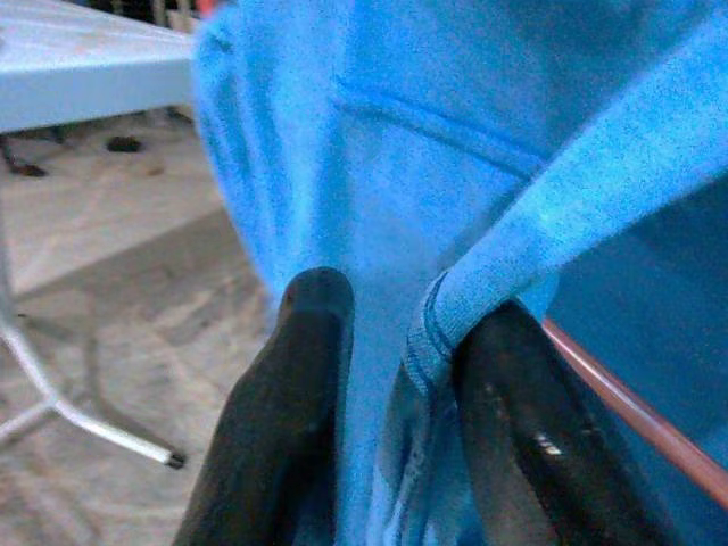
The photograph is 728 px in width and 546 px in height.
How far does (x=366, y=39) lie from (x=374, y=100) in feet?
0.046

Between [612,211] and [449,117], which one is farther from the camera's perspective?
[449,117]

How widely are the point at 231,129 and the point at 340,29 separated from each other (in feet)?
0.256

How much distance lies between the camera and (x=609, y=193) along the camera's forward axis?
0.200 feet

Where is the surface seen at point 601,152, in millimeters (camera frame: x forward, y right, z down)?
(62, 31, -16)

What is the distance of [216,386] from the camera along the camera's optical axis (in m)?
0.975

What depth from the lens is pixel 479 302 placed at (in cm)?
7.0

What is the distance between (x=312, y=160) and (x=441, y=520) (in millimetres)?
103

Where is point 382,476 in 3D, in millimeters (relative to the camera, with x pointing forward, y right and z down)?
(103, 3, 46)

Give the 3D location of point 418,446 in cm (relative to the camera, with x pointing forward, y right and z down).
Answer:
(8.4, 0.9, 3.2)

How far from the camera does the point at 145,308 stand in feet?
3.716

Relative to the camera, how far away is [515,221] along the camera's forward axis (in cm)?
6.8

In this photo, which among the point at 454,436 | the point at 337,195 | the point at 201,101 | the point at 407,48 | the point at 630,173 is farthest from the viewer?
the point at 201,101

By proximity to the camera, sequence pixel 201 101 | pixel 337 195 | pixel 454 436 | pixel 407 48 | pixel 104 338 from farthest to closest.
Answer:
1. pixel 104 338
2. pixel 201 101
3. pixel 337 195
4. pixel 407 48
5. pixel 454 436

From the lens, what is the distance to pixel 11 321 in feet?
2.435

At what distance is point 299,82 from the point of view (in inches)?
5.31

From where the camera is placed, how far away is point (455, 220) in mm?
112

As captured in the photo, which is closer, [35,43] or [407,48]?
[407,48]

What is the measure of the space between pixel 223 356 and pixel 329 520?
1043mm

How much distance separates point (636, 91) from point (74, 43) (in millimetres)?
527

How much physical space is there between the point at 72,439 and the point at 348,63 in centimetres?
97.7

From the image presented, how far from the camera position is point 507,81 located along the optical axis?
98mm

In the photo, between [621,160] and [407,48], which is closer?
[621,160]
